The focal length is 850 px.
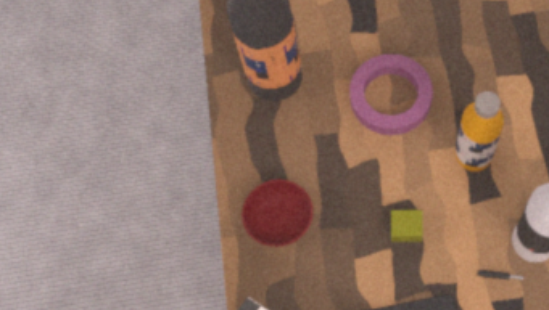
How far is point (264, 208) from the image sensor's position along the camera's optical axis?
1143mm

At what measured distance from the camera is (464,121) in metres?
1.036

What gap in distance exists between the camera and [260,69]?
3.678 feet

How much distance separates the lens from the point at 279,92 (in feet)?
3.875

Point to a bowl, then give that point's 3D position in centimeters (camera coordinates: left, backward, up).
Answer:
(277,212), at (-0.5, -113.9, -7.6)

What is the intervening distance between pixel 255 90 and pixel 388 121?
0.190m

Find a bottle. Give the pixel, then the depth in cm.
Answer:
[480,132], 102.2 cm

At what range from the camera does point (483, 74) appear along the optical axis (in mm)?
1185

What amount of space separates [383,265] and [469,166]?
0.575ft

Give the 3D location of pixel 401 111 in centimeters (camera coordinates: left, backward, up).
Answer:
(-17.5, -117.8, 6.0)

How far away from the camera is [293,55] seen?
1124mm

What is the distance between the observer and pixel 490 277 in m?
1.070

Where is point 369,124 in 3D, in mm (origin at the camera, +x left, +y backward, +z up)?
(-128, -1156, 41)

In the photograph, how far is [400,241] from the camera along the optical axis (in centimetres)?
110.8

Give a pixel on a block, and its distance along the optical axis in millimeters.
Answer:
(406, 225), 1090 millimeters
